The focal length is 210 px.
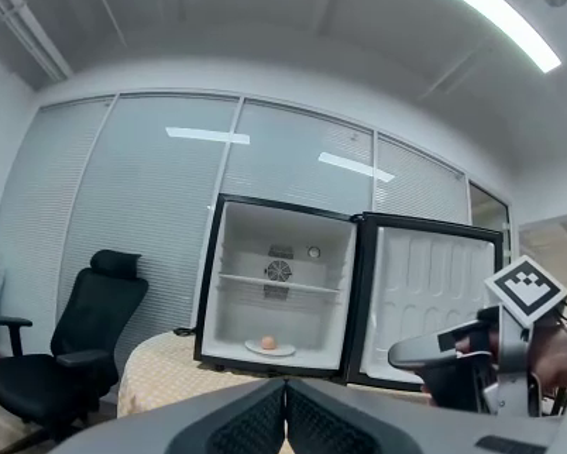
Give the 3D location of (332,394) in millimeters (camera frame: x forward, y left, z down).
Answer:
(76, -23, 74)

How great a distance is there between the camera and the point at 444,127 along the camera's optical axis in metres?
2.011

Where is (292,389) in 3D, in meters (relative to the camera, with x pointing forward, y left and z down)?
(0.083, -0.005, 0.077)

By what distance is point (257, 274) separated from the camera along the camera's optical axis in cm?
73.5

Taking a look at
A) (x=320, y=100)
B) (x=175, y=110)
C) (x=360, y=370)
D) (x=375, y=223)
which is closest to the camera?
(x=360, y=370)

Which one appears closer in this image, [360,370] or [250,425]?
[250,425]

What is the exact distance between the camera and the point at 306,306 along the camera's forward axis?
721mm

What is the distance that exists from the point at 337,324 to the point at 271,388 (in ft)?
1.725

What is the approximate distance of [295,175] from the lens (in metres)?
1.522

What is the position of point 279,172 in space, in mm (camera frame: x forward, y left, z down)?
(1510, 24, -380)

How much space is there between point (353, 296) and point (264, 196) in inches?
40.93

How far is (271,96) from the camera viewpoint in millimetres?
1680

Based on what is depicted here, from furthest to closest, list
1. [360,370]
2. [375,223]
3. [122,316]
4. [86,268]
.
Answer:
[86,268], [122,316], [375,223], [360,370]

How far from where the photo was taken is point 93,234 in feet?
3.856

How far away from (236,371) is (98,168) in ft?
5.680

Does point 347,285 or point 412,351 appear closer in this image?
point 412,351

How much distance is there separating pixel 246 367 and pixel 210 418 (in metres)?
0.512

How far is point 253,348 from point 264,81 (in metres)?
1.990

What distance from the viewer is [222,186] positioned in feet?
4.647

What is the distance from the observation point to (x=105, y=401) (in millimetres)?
804

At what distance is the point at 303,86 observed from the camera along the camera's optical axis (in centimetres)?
176.8

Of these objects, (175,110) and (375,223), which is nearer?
(375,223)

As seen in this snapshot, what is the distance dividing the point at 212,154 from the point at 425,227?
1.382 meters
